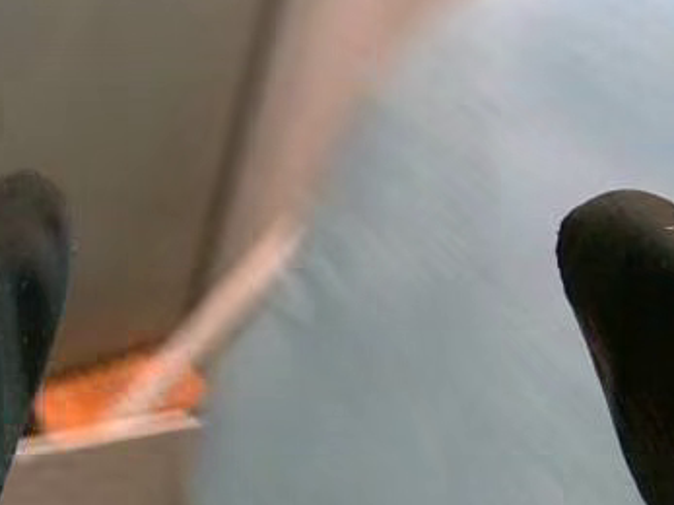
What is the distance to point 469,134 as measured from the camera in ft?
1.271

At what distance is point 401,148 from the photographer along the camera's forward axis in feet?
1.356

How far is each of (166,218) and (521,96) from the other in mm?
512

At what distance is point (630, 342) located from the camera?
92mm

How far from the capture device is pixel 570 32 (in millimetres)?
373

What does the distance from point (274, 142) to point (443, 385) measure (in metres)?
0.494

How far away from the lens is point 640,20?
1.168 feet

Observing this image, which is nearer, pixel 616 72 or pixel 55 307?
pixel 55 307

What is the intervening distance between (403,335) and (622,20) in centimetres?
17.9

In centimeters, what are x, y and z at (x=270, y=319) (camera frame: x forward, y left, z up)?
(47.4, 4.0, -3.9)

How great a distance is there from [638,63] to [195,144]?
20.34 inches

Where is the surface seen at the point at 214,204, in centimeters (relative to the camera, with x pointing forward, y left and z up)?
(83.9, 13.2, 5.2)

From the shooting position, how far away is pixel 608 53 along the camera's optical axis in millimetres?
357

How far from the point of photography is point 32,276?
82 millimetres

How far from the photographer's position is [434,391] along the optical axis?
0.376m

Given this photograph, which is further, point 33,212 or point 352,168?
point 352,168

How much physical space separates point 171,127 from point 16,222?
693 mm

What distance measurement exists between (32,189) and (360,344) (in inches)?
13.06

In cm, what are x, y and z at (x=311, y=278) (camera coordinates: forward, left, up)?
(45.0, 1.4, -1.4)

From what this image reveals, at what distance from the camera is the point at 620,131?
34.2cm
